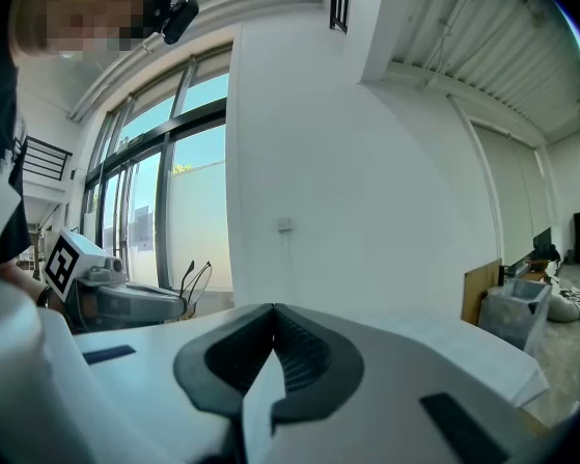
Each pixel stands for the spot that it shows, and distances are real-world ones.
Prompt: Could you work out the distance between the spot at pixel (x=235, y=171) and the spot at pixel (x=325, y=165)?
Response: 60.6 centimetres.

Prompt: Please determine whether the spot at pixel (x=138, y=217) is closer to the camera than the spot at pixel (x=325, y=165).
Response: No.

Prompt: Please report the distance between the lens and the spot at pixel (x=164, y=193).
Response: 136.7 centimetres.

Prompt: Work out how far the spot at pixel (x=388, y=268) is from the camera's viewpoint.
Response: 88.3 centimetres.

